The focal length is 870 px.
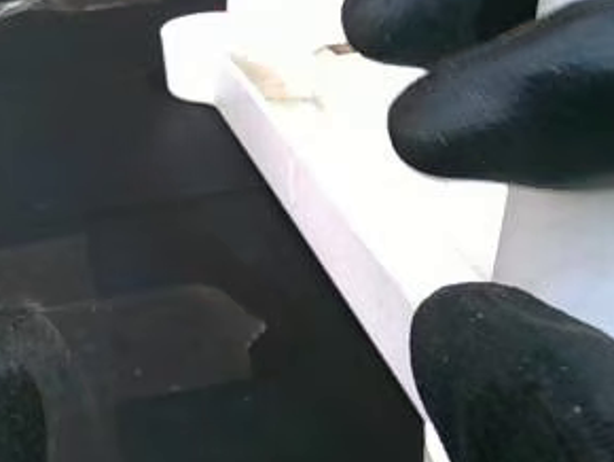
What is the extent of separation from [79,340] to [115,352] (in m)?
0.02

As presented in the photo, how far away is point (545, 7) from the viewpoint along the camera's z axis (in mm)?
151

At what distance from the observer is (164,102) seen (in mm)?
527

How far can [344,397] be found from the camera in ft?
0.98

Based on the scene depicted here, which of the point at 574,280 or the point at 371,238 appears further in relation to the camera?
the point at 371,238

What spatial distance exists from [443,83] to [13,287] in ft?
0.89

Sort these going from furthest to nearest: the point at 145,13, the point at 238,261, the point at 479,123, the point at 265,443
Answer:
the point at 145,13 → the point at 238,261 → the point at 265,443 → the point at 479,123

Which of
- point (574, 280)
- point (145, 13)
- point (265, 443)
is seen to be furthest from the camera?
point (145, 13)

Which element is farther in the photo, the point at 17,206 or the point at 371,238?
the point at 17,206

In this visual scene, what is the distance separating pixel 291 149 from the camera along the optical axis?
1.226 feet

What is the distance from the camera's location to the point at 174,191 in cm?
42.6

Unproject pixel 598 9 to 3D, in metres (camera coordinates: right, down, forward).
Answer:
(0.039, -0.030, 0.121)

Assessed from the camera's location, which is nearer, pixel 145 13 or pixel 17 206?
pixel 17 206

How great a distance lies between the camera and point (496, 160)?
4.98 inches

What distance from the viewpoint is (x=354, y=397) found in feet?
0.98

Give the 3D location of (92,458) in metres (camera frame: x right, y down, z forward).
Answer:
(-0.070, 0.074, 0.270)

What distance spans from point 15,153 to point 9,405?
41.3 centimetres

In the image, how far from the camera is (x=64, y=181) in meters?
0.43

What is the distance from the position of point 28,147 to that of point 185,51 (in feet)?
0.34

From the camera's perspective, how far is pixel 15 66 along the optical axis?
1.914 ft

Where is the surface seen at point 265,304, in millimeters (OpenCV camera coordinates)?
(-17, 29, 344)

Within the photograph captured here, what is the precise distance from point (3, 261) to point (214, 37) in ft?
0.59

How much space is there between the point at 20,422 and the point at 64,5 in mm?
692
